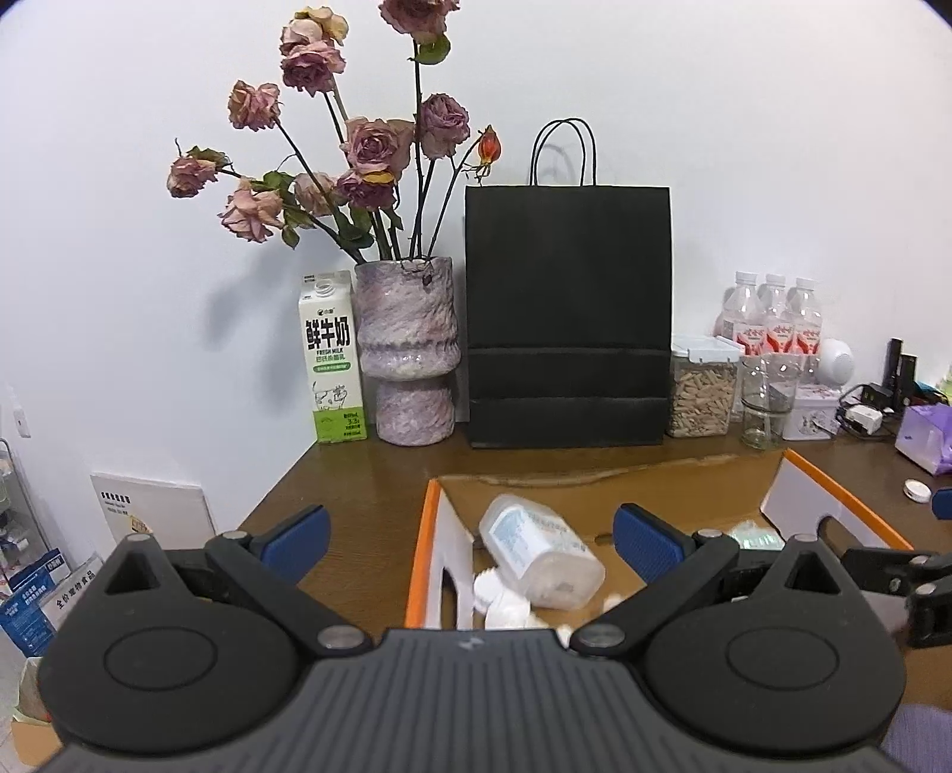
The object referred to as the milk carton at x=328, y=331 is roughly 9.4 inches long.
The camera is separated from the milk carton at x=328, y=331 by 22.8 inches.
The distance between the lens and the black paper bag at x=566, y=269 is 20.5 inches.
